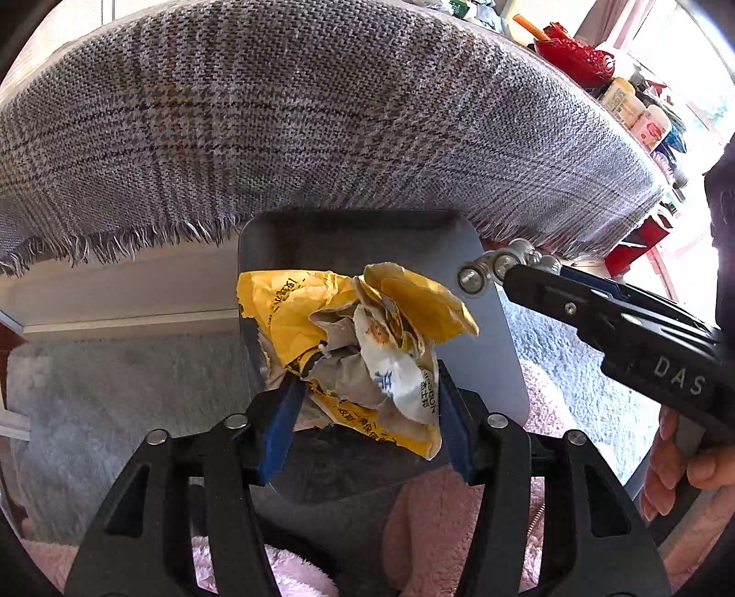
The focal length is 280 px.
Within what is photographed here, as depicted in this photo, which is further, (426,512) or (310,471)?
(426,512)

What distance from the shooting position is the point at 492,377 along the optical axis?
0.183m

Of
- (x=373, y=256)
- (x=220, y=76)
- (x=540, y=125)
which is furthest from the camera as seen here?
(x=373, y=256)

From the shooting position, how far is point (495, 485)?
4.9 cm

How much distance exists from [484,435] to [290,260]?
156 millimetres

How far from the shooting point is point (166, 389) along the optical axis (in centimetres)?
30.0

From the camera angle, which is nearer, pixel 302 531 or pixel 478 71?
pixel 478 71

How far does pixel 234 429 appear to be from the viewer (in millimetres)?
69

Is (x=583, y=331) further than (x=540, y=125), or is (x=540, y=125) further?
(x=540, y=125)

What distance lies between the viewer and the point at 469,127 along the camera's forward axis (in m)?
0.127

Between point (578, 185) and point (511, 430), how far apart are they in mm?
237

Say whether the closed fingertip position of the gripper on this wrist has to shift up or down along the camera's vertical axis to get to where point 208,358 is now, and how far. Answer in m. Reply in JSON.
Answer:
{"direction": "down", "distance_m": 0.051}

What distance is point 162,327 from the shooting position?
1.010 ft

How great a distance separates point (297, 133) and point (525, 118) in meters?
0.127

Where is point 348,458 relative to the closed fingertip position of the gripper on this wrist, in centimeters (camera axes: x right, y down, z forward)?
(-1.1, 5.7, 1.0)

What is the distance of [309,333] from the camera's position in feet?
0.320

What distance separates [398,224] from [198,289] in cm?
21.8

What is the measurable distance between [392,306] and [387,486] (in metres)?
0.114

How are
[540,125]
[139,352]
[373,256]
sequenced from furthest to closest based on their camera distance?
[139,352], [373,256], [540,125]

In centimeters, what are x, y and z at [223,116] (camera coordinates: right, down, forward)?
(-6.5, -8.0, 9.5)

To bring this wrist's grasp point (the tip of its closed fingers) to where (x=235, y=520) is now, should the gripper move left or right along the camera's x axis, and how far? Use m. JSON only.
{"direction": "left", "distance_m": 0.027}

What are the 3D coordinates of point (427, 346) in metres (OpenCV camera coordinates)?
(0.023, 0.019, 0.105)

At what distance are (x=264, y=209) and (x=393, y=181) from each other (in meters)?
0.085

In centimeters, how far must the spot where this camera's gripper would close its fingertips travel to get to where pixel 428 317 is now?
4.4

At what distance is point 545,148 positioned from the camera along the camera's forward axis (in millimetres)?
143

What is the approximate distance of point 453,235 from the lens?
0.226 meters

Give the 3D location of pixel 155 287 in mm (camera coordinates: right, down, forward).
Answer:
(-232, -10, 244)
